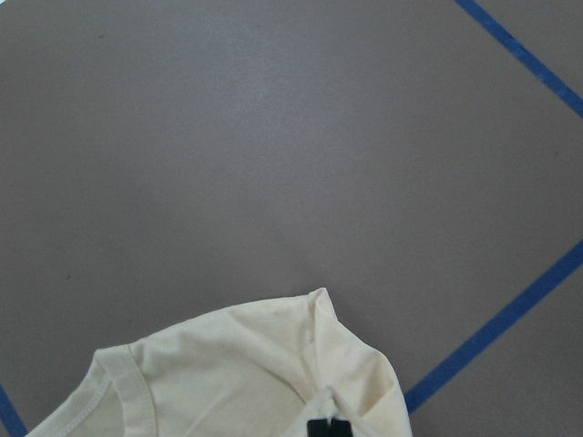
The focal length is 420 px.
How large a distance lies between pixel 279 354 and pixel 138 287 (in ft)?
0.328

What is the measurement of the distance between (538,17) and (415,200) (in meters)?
0.157

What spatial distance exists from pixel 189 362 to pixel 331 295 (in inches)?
3.64

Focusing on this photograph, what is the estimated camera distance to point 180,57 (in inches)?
11.86

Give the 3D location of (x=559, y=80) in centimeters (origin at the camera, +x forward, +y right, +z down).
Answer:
(27.5, 17.5, -8.9)

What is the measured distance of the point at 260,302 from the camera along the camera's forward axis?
0.254m

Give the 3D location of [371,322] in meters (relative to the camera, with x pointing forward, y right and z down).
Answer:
(0.249, 0.046, 0.063)

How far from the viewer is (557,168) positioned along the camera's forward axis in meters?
0.262

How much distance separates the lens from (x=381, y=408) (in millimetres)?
217

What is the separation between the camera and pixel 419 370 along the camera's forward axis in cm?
24.1

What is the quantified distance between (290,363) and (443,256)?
111 mm

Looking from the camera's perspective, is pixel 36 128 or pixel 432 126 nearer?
pixel 432 126

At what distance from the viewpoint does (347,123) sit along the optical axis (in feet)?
0.918

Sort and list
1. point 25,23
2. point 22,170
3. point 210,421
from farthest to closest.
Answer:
point 25,23 → point 22,170 → point 210,421

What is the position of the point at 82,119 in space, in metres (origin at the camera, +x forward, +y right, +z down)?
(0.296, -0.148, -0.069)

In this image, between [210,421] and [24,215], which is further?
[24,215]

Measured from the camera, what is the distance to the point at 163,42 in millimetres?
305

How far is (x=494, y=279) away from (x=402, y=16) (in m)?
0.188

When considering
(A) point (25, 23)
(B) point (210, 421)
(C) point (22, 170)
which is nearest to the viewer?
(B) point (210, 421)

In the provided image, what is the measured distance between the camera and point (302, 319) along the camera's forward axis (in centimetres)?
23.8

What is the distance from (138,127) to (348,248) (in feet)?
0.545

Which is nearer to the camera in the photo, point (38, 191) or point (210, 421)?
point (210, 421)

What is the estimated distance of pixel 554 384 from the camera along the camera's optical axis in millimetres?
234
